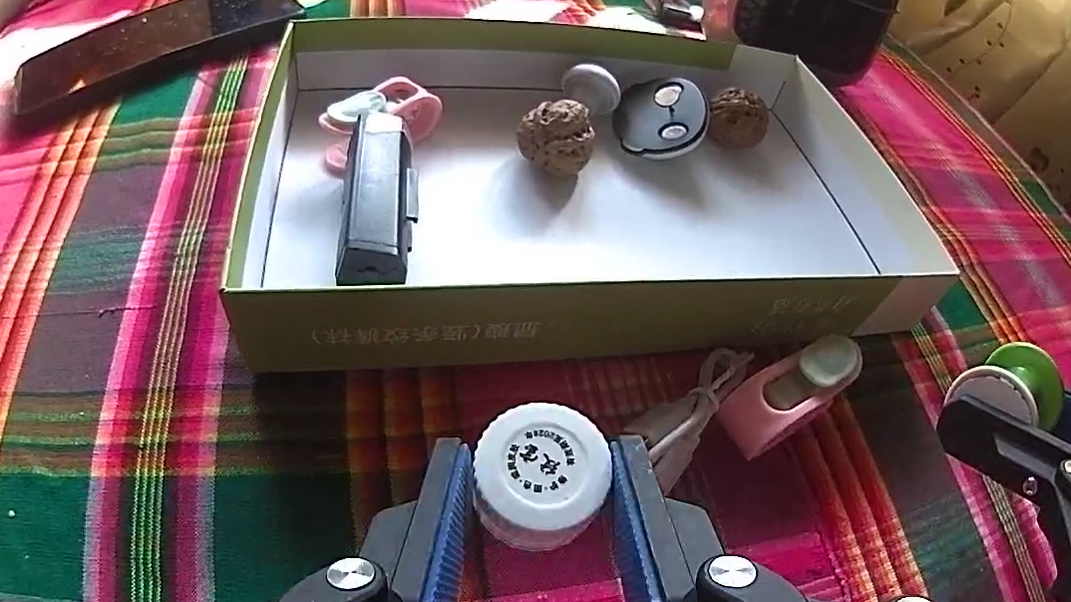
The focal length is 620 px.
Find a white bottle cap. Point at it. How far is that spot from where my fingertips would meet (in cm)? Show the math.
Where the fingertips would meet: at (535, 458), depth ≈ 13.1 cm
White bottle cap: at (544, 468), depth ≈ 11.3 cm
Ahead = object depth - fingertip depth = 11.3 - 13.1 = -1.8 cm
Right of the fingertips ≈ 0.2 cm
Down from the fingertips ≈ -0.3 cm
Straight-line distance = sqrt(ahead^2 + right^2 + down^2) = sqrt((-1.8)^2 + 0.2^2 + (-0.3)^2) = 1.8 cm
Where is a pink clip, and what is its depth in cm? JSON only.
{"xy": [777, 402], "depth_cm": 16.2}
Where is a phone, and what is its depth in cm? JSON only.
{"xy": [101, 64], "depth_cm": 22.8}
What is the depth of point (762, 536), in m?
0.15
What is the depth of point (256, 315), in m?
0.14
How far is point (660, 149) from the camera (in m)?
0.23
